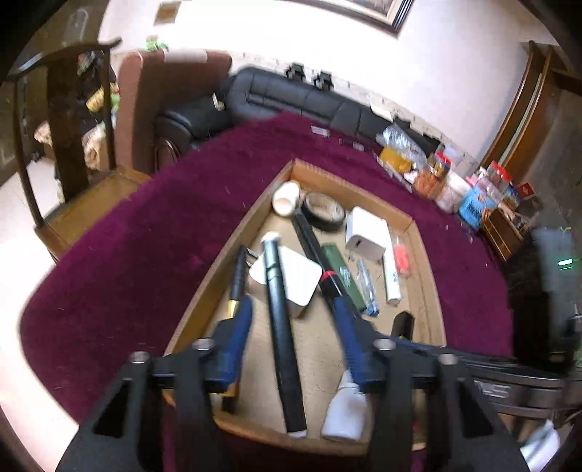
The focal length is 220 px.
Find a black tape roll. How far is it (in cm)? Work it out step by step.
Pixel: (322, 217)
Endpoints: (302, 203), (343, 220)
Apparent size = sqrt((343 - 302)^2 + (220 - 203)^2) = 44 px
Actual size ≈ 5.3 cm
Depth = focal length * actual size / apparent size = 220 * 5.3 / 44 = 26.5 cm
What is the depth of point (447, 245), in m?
0.386
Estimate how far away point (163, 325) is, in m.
0.130
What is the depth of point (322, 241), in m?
0.246
